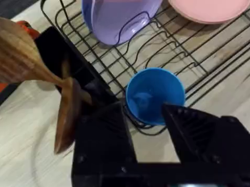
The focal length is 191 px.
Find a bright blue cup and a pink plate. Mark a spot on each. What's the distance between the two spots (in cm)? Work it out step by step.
Bright blue cup: at (155, 94), depth: about 32.6 cm
Pink plate: at (210, 10), depth: about 39.9 cm
Offset across the image: about 22.4 cm
Depth offset = 39.9 - 32.6 = 7.3 cm
Distance = sqrt(offset across the image^2 + depth offset^2) = sqrt(22.4^2 + 7.3^2) = 23.6 cm
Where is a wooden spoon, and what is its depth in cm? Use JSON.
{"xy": [6, 52], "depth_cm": 21.8}
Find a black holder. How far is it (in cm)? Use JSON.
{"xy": [69, 58], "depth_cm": 31.1}
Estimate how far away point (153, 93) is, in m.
0.330
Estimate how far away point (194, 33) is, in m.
0.407
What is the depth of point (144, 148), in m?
0.371
